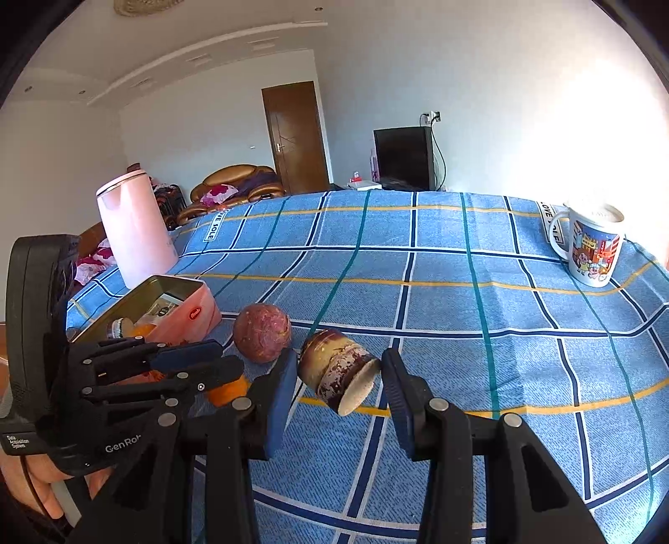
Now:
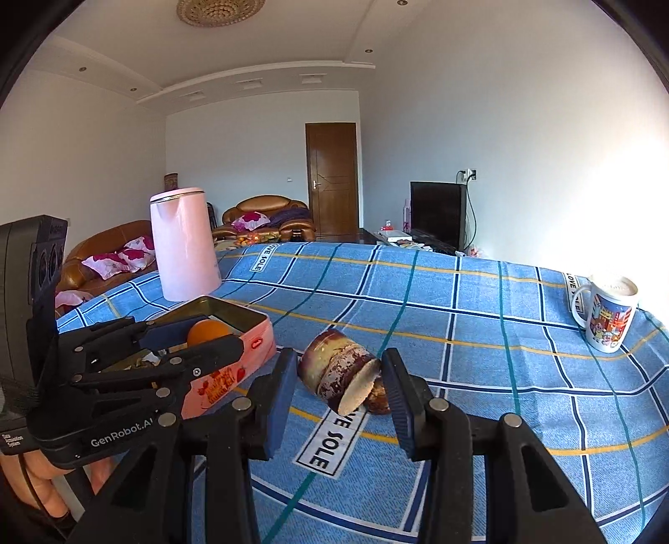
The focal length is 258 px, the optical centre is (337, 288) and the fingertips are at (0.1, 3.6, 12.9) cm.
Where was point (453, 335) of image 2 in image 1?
[412, 276]
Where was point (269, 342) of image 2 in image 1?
[211, 309]
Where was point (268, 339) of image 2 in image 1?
[208, 306]
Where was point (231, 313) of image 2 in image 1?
[184, 289]
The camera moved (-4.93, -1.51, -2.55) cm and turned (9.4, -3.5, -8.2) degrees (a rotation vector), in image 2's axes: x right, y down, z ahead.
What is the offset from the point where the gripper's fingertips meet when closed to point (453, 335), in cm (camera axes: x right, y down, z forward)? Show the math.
Same point in image 1: (412, 276)
Lens distortion: too large to triangulate
Estimated depth ≈ 30.5 cm
Right of the camera ≈ 15.0 cm
Down from the camera ≈ 6.1 cm
From the fingertips = (right, down, depth) − fingertips = (15.0, 6.1, 30.5) − (0.1, 3.6, 12.9) = (14.9, 2.5, 17.6) cm
Would closing now pinch that exact spot? no
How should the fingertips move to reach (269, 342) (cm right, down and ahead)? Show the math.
Same point in image 1: (211, 309)
Lens distortion: too large to triangulate
Estimated depth ≈ 28.3 cm
Right of the camera ≈ -7.8 cm
Down from the camera ≈ 6.2 cm
From the fingertips = (right, down, depth) − fingertips = (-7.8, 6.2, 28.3) − (0.1, 3.6, 12.9) = (-7.9, 2.6, 15.4) cm
Would closing now pinch that exact spot? no
